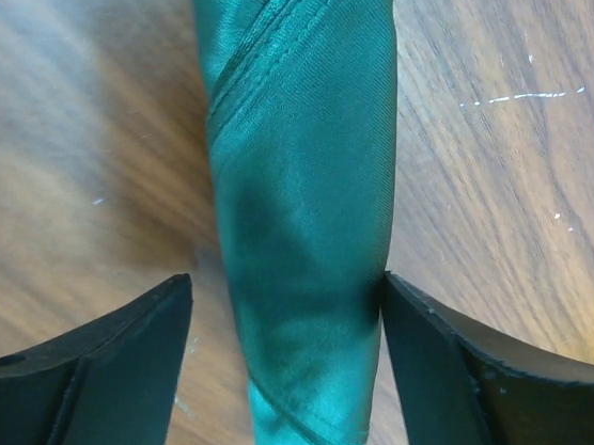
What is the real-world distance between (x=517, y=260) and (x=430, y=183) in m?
0.06

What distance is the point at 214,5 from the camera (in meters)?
0.10

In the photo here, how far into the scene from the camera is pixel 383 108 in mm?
112

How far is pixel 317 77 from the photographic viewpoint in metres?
0.10

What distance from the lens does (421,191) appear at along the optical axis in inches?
6.15

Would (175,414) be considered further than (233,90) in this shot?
Yes

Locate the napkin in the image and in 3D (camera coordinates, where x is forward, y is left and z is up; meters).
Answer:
(301, 183), at (0.113, -0.001, 0.011)

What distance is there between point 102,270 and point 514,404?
13.8cm

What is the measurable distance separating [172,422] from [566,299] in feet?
0.67

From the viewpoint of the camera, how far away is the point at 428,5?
0.401 ft

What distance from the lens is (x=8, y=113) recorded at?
0.12 meters

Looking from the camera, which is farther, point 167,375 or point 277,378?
point 277,378

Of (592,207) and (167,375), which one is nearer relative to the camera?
(167,375)

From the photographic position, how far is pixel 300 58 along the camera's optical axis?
0.10 m

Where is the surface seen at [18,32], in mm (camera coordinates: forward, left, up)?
(109, 73, 50)

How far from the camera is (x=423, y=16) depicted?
0.12 meters

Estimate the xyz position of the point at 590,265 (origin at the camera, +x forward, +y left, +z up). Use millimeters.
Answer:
(193, -134, -20)
